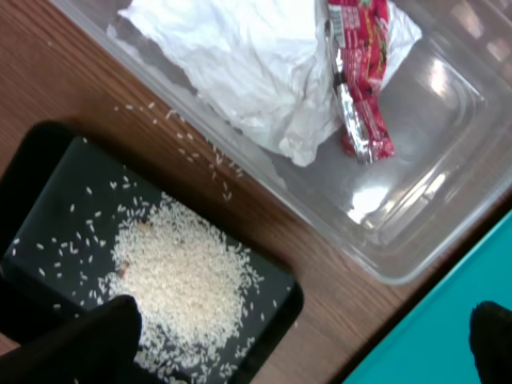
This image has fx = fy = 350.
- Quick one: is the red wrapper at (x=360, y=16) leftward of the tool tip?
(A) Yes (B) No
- (B)
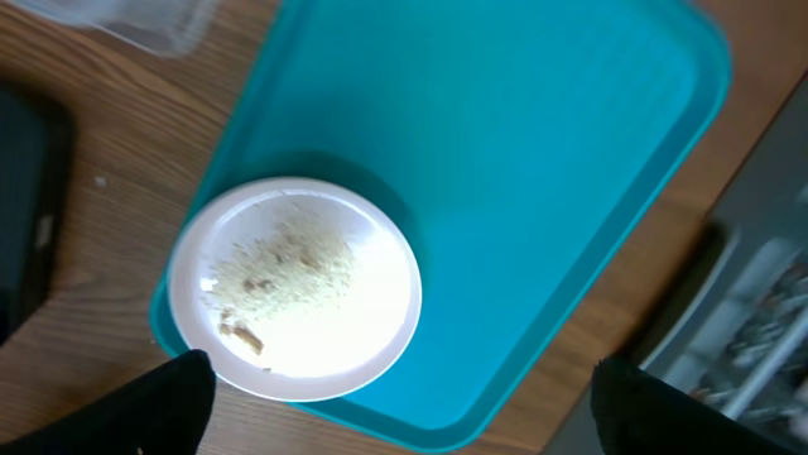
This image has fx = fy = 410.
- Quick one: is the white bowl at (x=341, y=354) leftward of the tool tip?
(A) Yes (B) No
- (A)
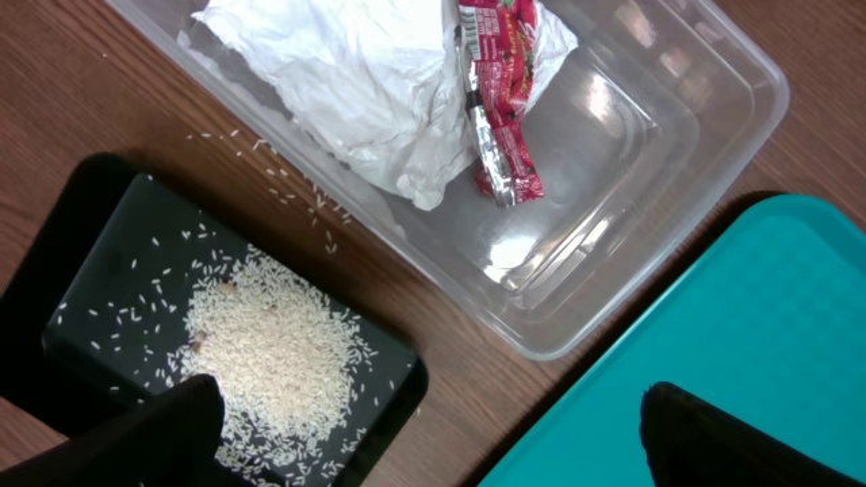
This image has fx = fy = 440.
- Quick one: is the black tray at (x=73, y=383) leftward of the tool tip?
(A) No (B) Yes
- (B)
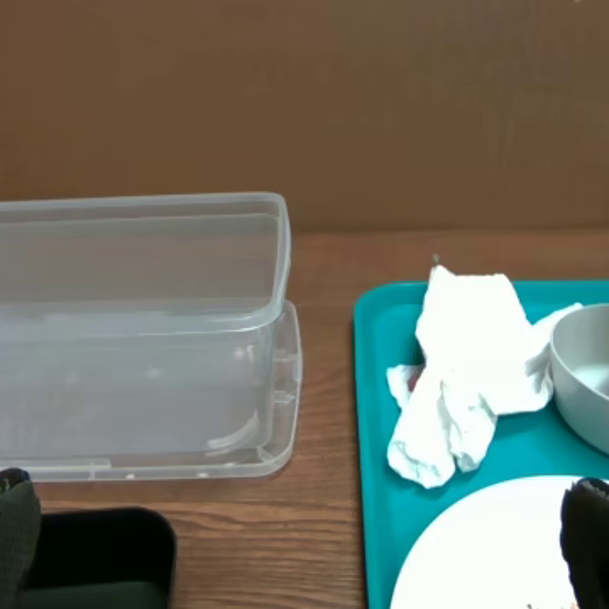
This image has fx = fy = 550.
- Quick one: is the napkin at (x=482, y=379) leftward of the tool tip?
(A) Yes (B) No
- (B)
